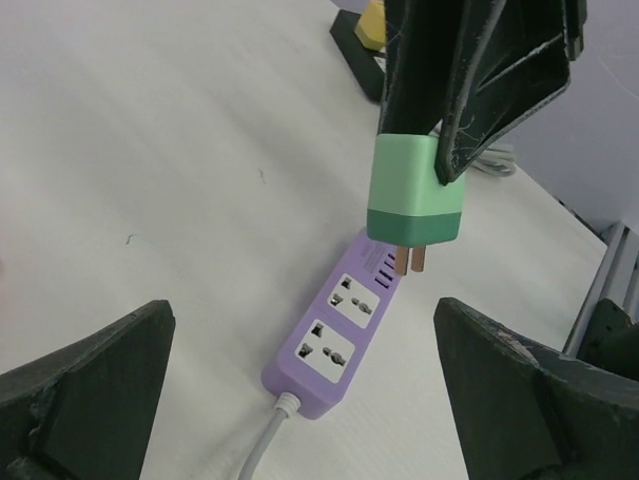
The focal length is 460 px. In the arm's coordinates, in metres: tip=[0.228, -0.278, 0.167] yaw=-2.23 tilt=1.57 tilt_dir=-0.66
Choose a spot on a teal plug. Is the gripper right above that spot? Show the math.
Teal plug: pixel (415, 205)
Going straight down, the gripper lands at: (202, 445)
Offset right in the image ≈ 0.041 m
Offset up in the image ≈ 0.048 m
Image right, in the arm's axes = (cos(yaw), sin(yaw)) = (cos(-2.23), sin(-2.23)) = (-0.612, -0.790)
Image up, in the arm's axes = (-sin(yaw), cos(yaw)) = (0.790, -0.612)
Move = offset right × image right + offset up × image up = 0.041 × (-0.612, -0.790) + 0.048 × (0.790, -0.612) = (0.013, -0.062) m
Target = tip + move = (0.228, -0.278) + (0.013, -0.062) = (0.241, -0.340) m
Distance to move = √(0.013² + (-0.062)²) = 0.063 m
Lined up (within 0.02 m)? 0.063 ≥ 0.02, so no
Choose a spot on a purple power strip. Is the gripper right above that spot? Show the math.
Purple power strip: pixel (313, 366)
Going straight down, the gripper lands at: (202, 445)
Offset right in the image ≈ 0.057 m
Offset up in the image ≈ 0.046 m
Image right, in the arm's axes = (cos(yaw), sin(yaw)) = (cos(-2.23), sin(-2.23)) = (-0.612, -0.790)
Image up, in the arm's axes = (-sin(yaw), cos(yaw)) = (0.790, -0.612)
Move = offset right × image right + offset up × image up = 0.057 × (-0.612, -0.790) + 0.046 × (0.790, -0.612) = (0.001, -0.073) m
Target = tip + move = (0.228, -0.278) + (0.001, -0.073) = (0.229, -0.351) m
Distance to move = √(0.001² + (-0.073)²) = 0.073 m
Lined up (within 0.02 m)? 0.073 ≥ 0.02, so no
